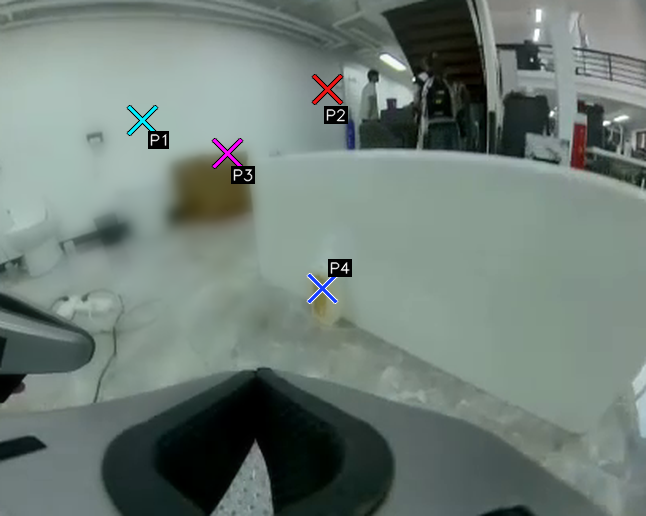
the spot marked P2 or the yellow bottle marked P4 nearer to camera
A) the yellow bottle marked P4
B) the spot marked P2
A

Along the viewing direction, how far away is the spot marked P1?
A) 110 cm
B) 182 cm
B

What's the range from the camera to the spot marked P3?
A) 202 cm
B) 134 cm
A

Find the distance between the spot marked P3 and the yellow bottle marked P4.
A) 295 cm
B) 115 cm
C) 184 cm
C

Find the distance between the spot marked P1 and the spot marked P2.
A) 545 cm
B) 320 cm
B

